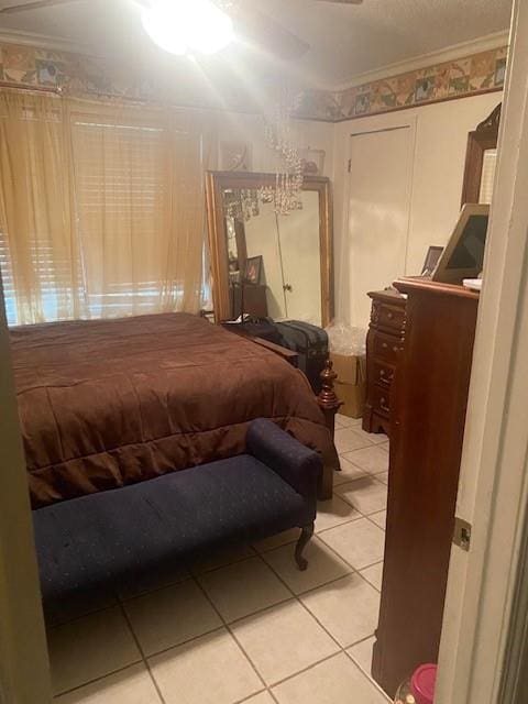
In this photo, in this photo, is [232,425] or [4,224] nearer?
[232,425]

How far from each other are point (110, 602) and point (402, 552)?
1221mm

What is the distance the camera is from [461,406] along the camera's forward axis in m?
1.32

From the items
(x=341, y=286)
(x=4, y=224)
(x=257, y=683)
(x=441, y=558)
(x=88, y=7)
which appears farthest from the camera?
(x=341, y=286)

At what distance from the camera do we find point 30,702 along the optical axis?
2.04ft

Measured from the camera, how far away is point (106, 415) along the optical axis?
2219mm

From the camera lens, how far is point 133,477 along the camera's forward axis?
89.5 inches

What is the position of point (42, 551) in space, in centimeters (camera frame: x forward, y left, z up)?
(175, 75, -68)

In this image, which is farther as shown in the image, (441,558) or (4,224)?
(4,224)

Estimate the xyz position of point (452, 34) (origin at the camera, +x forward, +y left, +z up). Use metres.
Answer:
(3.08, -1.12, 1.89)

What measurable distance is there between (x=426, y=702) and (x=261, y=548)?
4.00 ft

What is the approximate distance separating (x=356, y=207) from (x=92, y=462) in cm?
308

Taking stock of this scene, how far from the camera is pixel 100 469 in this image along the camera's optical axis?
2.19 meters

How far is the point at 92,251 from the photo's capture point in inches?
142

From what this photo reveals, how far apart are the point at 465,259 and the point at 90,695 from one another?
5.89 feet

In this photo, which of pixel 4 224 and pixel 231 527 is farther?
pixel 4 224

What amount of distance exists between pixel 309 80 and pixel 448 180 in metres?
1.46

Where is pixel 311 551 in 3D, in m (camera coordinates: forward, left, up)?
(2.41, -0.22, -0.93)

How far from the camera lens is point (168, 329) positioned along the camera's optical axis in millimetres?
3369

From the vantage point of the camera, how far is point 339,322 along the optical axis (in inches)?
179

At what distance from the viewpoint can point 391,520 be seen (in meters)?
1.63

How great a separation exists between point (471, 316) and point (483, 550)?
618 millimetres

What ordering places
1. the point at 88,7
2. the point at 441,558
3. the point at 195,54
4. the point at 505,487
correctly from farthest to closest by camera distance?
the point at 88,7, the point at 195,54, the point at 441,558, the point at 505,487
